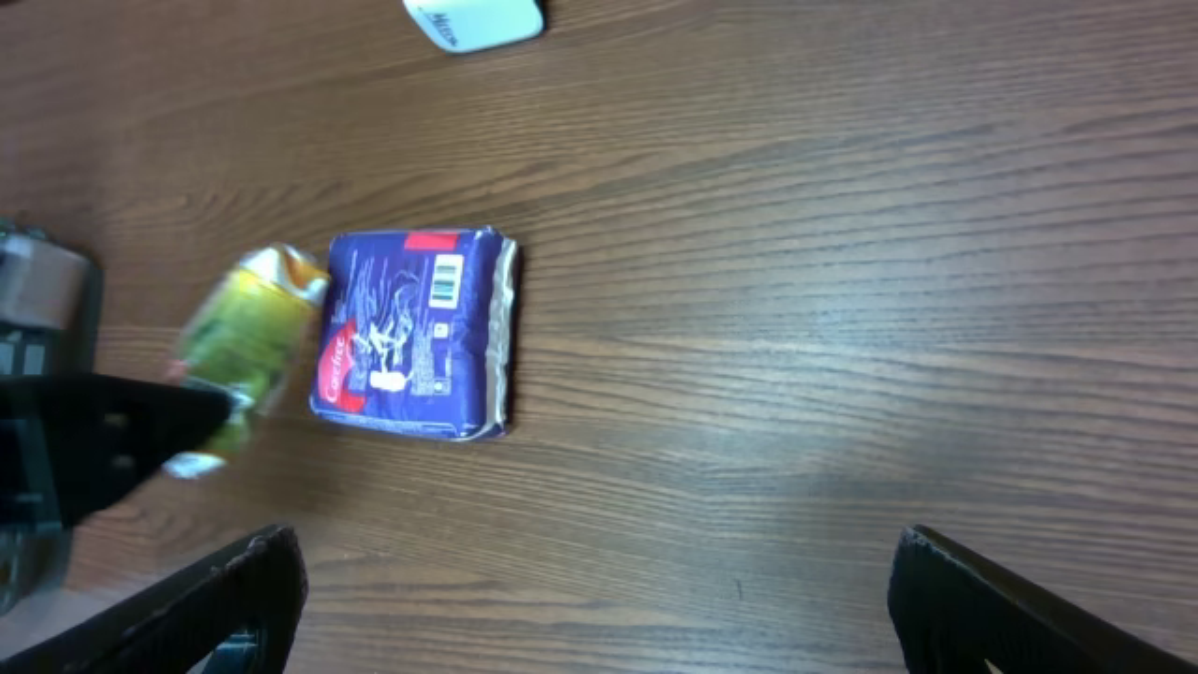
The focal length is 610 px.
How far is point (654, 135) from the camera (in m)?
0.394
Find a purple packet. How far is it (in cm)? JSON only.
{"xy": [422, 287], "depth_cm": 37.5}
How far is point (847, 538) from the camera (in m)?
0.328
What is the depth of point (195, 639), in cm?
7.0
